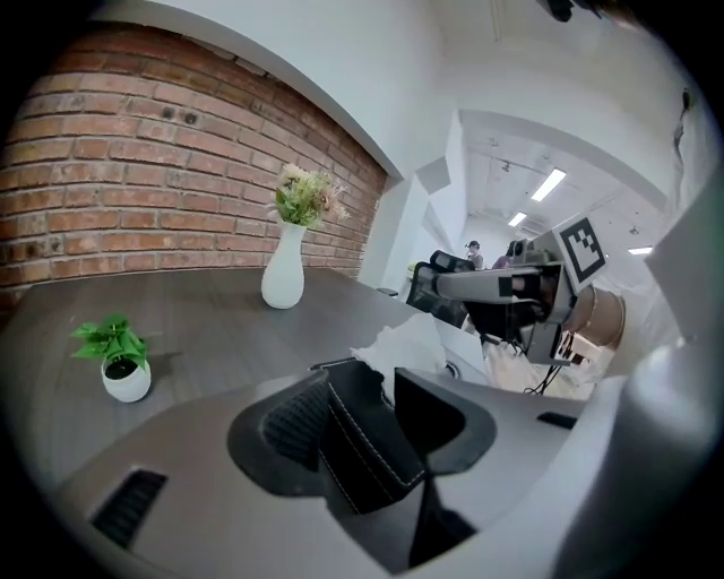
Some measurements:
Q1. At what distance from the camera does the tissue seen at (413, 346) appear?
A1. 189 millimetres or so.

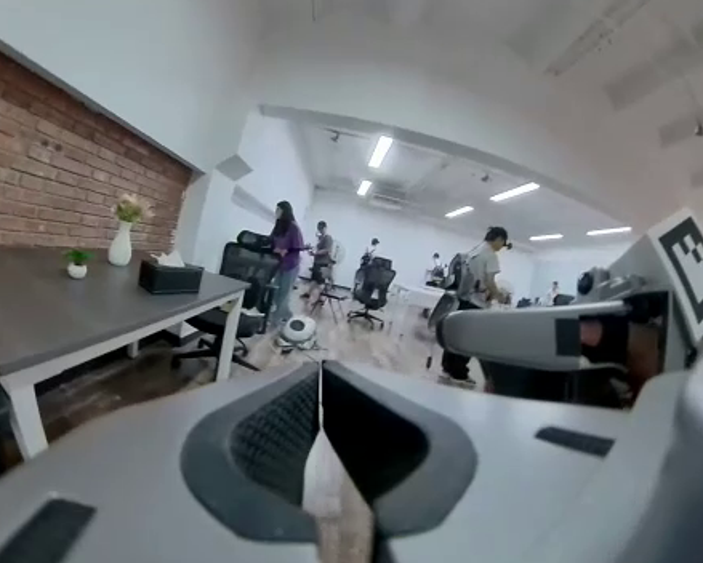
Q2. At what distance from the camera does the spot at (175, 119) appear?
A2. 957 millimetres or so.

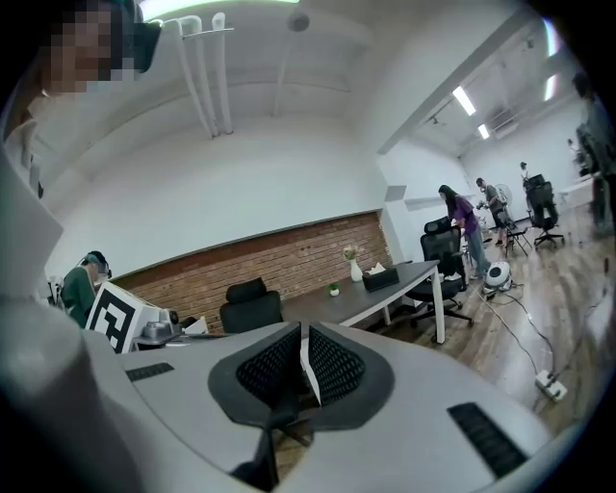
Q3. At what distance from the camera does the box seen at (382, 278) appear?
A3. 820 millimetres or so.

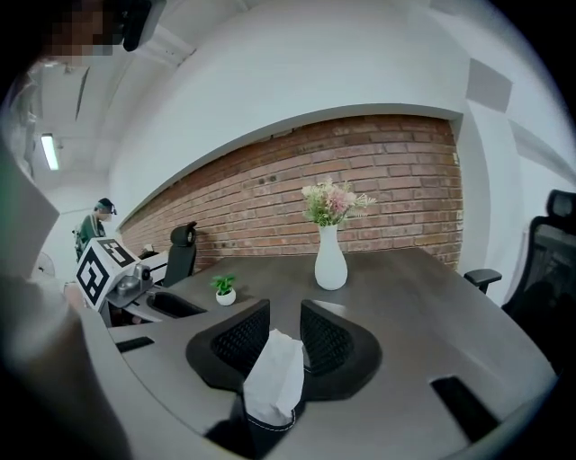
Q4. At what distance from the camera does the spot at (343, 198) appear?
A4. 302 millimetres or so.

